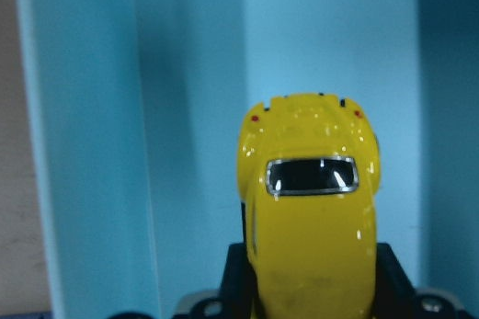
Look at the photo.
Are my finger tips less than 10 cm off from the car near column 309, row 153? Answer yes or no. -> yes
